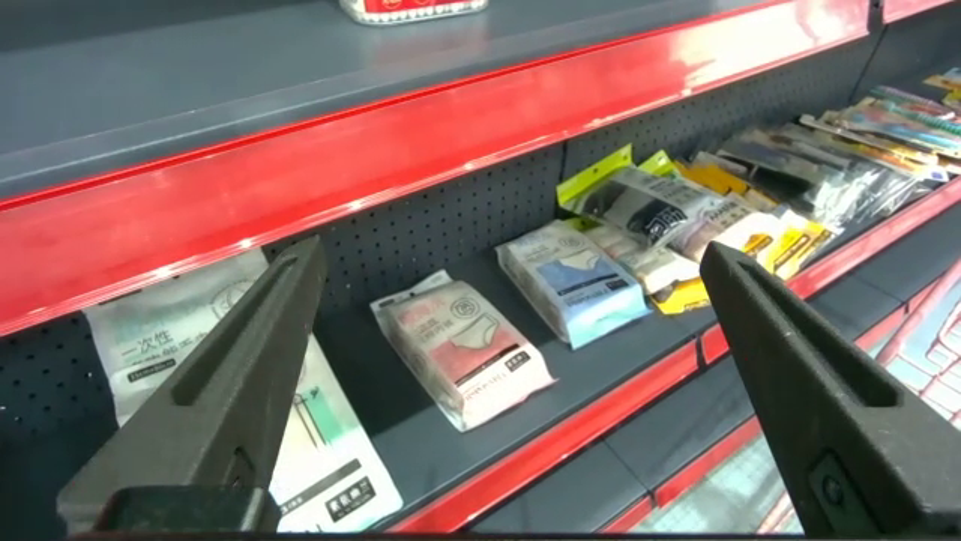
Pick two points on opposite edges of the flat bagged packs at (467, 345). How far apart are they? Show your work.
Actual size: about 13.0 cm
Edge pixels: (419, 382), (505, 317)
Size in pixels = sqrt((505 - 419)^2 + (382 - 317)^2) = 108 px
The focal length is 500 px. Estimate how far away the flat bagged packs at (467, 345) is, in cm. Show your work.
Depth = focal length * actual size / size in pixels = 500 * 13.0 / 108 = 60.2 cm
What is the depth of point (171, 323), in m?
0.513
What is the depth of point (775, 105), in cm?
96.4
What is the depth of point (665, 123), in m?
0.825
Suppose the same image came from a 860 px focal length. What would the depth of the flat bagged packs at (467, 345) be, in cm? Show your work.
Depth = focal length * actual size / size in pixels = 860 * 13.0 / 108 = 103.5 cm
